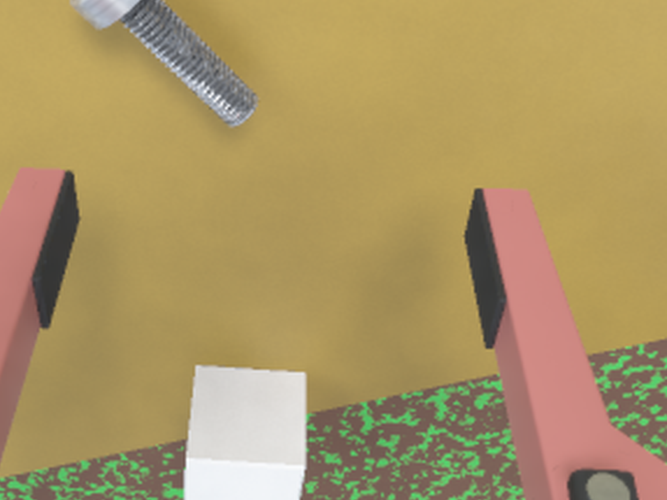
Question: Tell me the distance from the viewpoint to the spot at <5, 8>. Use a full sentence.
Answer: The photo places the spot at <5, 8> at a depth of 15.7 cm.

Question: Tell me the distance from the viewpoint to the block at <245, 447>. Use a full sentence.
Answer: The photo places the block at <245, 447> at a depth of 21.4 cm.

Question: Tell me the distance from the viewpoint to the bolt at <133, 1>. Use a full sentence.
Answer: The photo places the bolt at <133, 1> at a depth of 14.1 cm.

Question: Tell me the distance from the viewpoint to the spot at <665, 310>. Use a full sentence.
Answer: The photo places the spot at <665, 310> at a depth of 21.9 cm.

